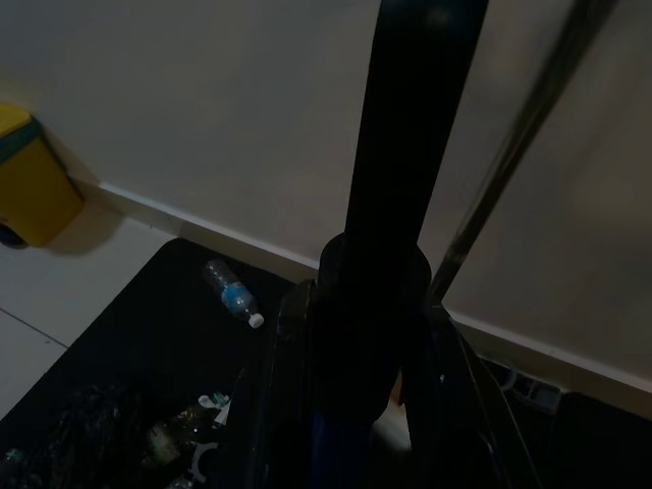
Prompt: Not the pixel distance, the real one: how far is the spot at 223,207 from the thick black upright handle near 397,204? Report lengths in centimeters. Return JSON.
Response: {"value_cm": 71.0}

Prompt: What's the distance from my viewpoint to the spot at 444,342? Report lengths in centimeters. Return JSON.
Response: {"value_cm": 7.5}

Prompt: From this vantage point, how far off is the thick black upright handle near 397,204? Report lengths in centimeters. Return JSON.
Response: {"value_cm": 6.9}

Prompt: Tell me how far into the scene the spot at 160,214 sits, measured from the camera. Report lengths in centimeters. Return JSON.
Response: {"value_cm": 85.4}

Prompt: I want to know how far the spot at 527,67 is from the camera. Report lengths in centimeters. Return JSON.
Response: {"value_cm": 35.1}

